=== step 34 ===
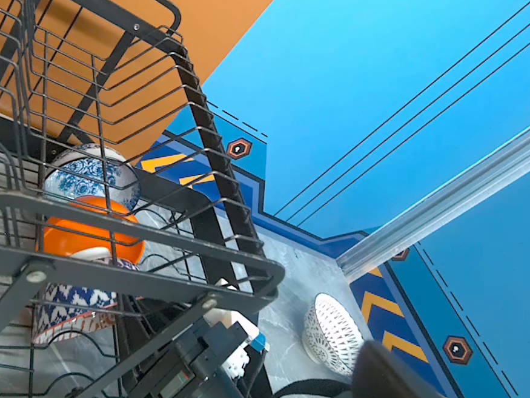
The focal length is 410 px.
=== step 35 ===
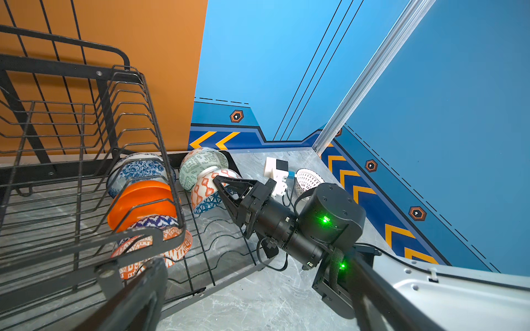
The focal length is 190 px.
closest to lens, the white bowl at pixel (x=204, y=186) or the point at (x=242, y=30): white bowl at pixel (x=204, y=186)
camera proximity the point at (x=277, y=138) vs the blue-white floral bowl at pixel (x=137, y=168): blue-white floral bowl at pixel (x=137, y=168)
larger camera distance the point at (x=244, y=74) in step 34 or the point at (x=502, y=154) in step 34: point at (x=502, y=154) in step 34
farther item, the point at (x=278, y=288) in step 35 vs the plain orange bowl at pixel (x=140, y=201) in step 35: point at (x=278, y=288) in step 35
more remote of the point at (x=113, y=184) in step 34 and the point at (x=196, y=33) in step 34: point at (x=196, y=33) in step 34
